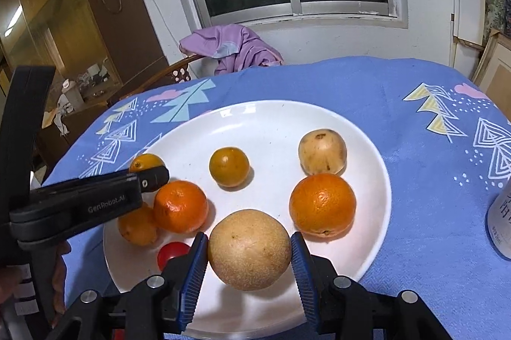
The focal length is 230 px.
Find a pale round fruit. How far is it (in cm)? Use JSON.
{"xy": [249, 244], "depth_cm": 10.8}
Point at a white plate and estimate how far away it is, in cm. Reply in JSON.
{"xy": [268, 130], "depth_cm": 26.9}
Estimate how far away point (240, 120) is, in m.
0.279
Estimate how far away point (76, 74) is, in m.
1.312
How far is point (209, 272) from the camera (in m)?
0.169
